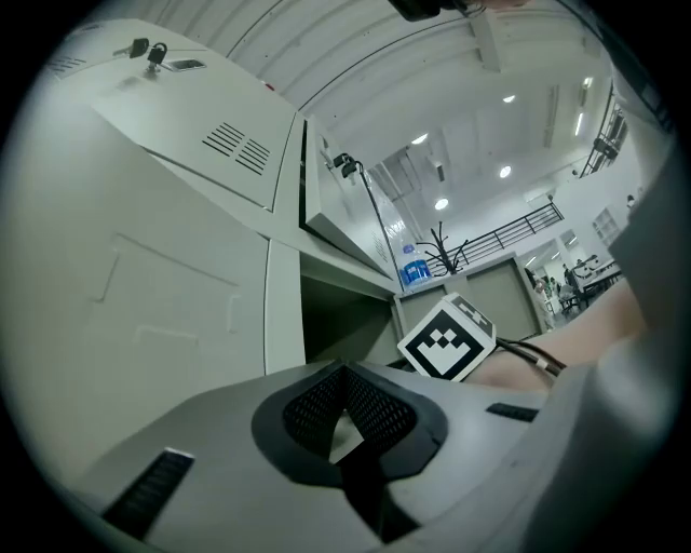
1. Can you tell me whether the spot at pixel 257,176 or the coat stand near 443,250 is closer to the camera?
The spot at pixel 257,176 is nearer the lens.
2. Report the point-to-point distance between the spot at pixel 435,223 and the coat stand near 443,250.
My estimate is 5.435 m.
3. Depth of the spot at pixel 402,296 from the viewer?
Its depth is about 0.317 m.
